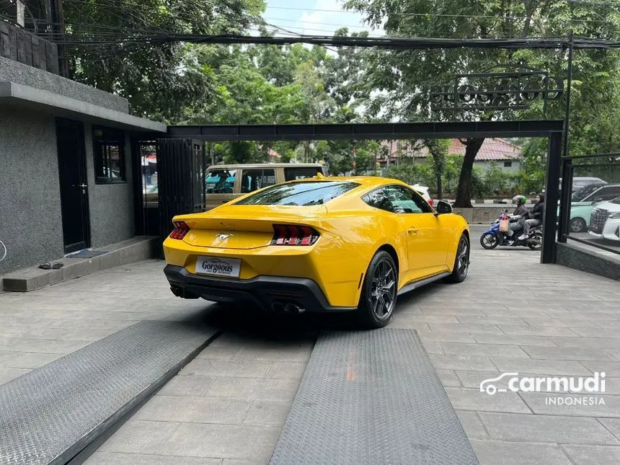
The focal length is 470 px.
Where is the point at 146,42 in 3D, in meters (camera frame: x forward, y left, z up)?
(12.50, 4.34, 5.06)

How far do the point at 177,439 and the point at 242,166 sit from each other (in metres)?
10.7

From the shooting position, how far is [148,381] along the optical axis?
3250 millimetres

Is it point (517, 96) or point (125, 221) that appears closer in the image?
point (125, 221)

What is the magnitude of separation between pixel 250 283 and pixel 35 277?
4.11 m

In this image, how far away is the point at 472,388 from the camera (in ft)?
10.8

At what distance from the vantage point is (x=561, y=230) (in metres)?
9.49

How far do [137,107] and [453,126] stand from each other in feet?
39.5

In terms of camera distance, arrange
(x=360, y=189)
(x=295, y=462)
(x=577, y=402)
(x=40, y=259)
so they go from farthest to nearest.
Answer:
(x=40, y=259)
(x=360, y=189)
(x=577, y=402)
(x=295, y=462)

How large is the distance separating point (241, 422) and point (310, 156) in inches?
1166

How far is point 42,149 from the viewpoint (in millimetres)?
7270

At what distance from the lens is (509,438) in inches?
104

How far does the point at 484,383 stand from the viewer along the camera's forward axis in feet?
11.1

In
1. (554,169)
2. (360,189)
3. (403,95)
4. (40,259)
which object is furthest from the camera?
(403,95)

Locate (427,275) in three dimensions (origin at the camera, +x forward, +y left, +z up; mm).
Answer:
(5809, -1447, -534)

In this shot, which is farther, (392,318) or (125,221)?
(125,221)

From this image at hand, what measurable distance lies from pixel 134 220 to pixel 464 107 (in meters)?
8.21

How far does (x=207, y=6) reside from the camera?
15078 millimetres

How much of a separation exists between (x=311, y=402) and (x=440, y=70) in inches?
752

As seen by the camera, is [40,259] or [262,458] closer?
[262,458]

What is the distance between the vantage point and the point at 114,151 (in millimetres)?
9508

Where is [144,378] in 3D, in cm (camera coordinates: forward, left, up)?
(331, 116, -102)

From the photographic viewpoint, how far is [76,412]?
2.82 m
